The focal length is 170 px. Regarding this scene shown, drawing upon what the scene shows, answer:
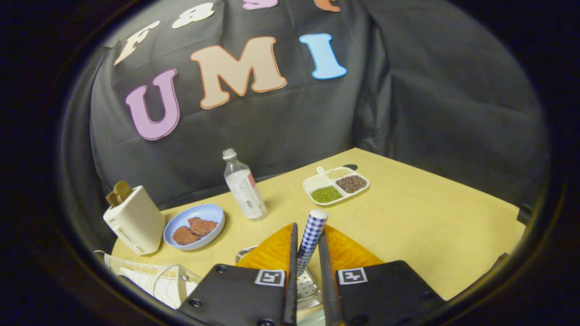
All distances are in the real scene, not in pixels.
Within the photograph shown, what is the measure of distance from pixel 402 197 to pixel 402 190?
27 millimetres

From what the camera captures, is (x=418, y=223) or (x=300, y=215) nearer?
(x=418, y=223)

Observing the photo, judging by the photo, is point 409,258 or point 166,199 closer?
point 409,258

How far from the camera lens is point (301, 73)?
2.172 feet

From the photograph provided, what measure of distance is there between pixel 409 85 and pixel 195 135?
1095 mm

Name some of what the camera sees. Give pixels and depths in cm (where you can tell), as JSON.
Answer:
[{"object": "cream toaster", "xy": [134, 218]}, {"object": "clear plastic bottle", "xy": [242, 185]}, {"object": "light wooden table", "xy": [426, 226], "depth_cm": 21.1}, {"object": "blue-and-white checked handle", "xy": [312, 237], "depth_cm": 10.9}, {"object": "orange plate", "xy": [271, 252], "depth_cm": 9.7}]

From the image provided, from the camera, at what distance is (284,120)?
2.362 feet

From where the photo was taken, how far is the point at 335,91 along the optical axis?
2.385 feet

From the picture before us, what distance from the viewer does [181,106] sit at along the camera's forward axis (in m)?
0.566

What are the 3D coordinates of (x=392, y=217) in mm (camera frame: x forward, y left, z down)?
(275, -204, 130)

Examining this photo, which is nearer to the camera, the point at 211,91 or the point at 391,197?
the point at 391,197

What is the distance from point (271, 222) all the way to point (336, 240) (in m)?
0.299

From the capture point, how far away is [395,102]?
76.7 cm

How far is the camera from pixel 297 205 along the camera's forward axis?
42.7 centimetres

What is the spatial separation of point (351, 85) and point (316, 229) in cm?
84.2

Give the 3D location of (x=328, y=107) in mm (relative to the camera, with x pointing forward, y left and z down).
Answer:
(746, -180, -307)

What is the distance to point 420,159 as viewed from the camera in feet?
2.362

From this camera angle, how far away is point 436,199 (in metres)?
0.257
